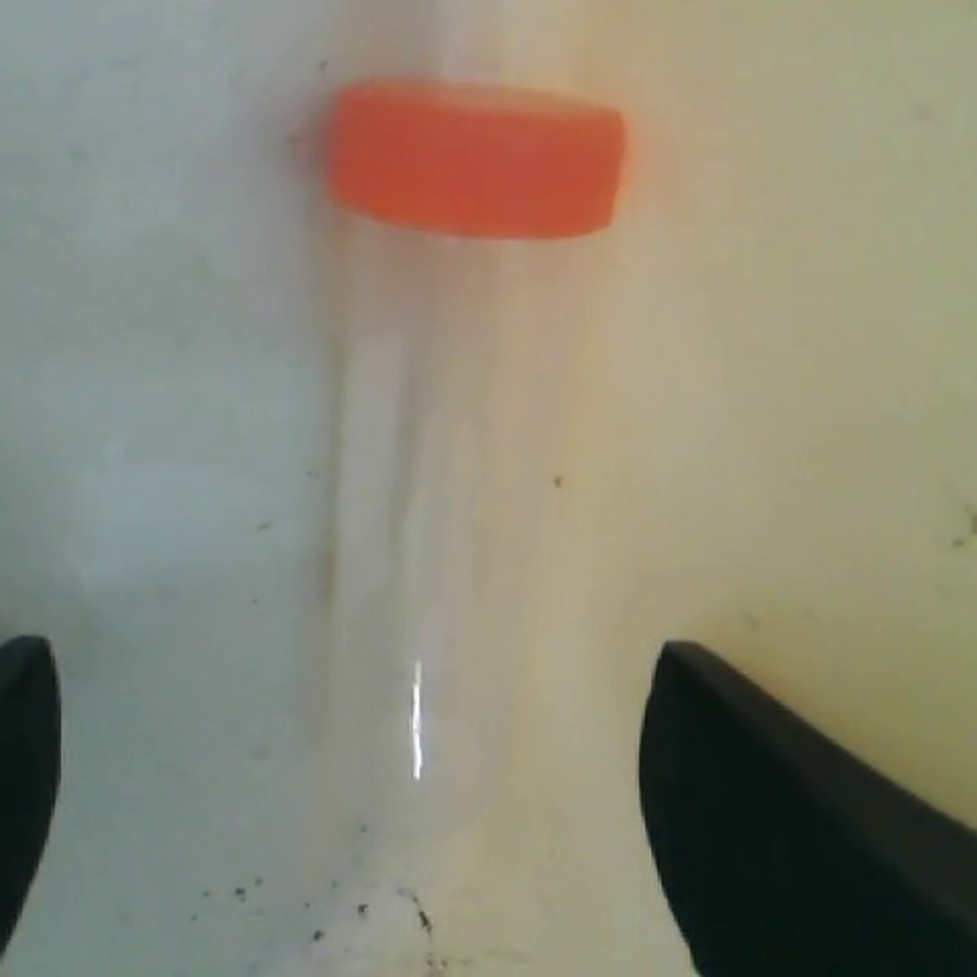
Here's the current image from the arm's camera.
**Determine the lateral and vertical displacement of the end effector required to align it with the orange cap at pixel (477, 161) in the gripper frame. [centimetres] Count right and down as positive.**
(1.3, -6.3)

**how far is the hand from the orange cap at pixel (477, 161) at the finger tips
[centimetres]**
6.5

